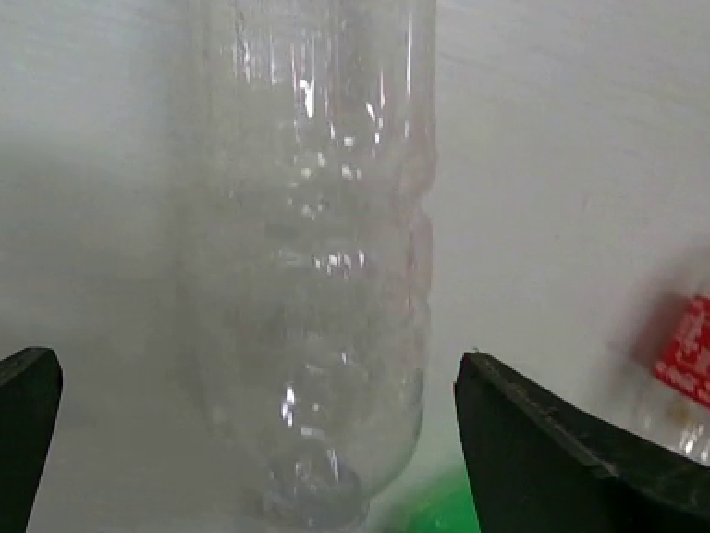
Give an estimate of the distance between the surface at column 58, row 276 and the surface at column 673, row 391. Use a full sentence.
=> The straight-line distance between the surface at column 58, row 276 and the surface at column 673, row 391 is 19.4 centimetres.
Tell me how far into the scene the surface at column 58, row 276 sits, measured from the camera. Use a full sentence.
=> As far as I can tell, the surface at column 58, row 276 is 20.8 centimetres from the camera.
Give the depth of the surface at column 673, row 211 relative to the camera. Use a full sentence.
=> Looking through the camera, the surface at column 673, row 211 is about 25.6 centimetres away.
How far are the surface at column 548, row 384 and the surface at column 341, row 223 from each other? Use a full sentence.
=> Measured point to point, the surface at column 548, row 384 and the surface at column 341, row 223 are 9.7 centimetres apart.
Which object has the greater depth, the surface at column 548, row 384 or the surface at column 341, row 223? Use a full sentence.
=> Of the surface at column 548, row 384 and the surface at column 341, row 223, the one farther from the camera is the surface at column 548, row 384.
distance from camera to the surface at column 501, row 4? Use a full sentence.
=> The surface at column 501, row 4 has a depth from the camera of 22.3 centimetres.
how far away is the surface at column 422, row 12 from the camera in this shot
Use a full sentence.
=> Relative to the camera, the surface at column 422, row 12 sits at a depth of 21.7 centimetres.
